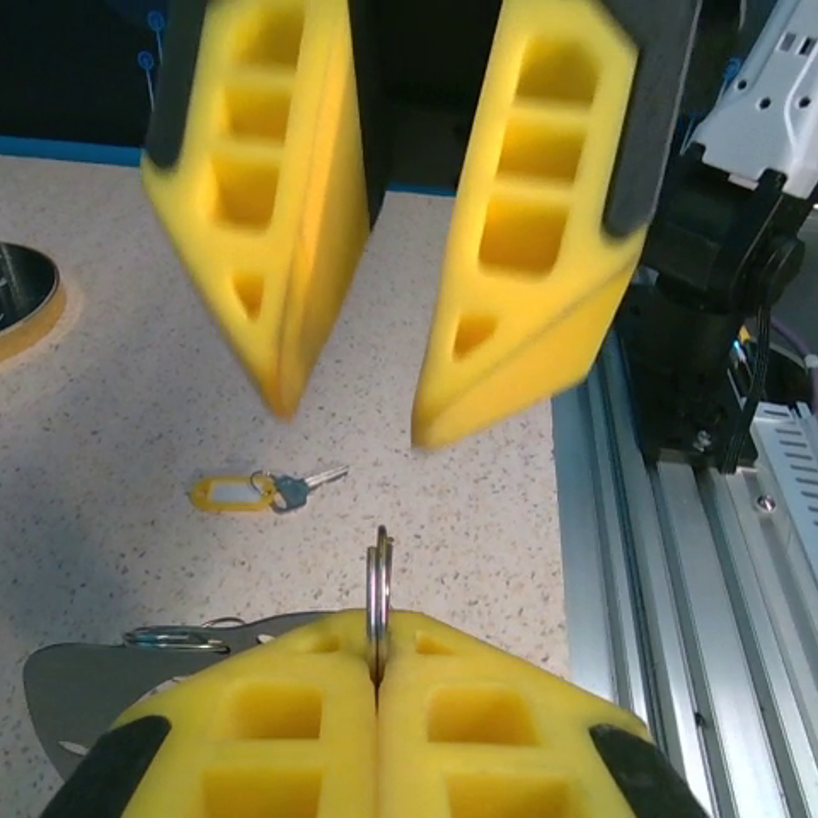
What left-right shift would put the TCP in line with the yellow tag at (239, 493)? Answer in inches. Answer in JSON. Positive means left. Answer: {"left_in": 3.2}
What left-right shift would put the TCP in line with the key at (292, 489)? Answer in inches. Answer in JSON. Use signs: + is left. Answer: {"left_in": 2.0}
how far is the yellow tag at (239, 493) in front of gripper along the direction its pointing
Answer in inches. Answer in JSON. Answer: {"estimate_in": 9.9}
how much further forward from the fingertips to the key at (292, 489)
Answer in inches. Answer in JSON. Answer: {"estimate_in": 10.0}
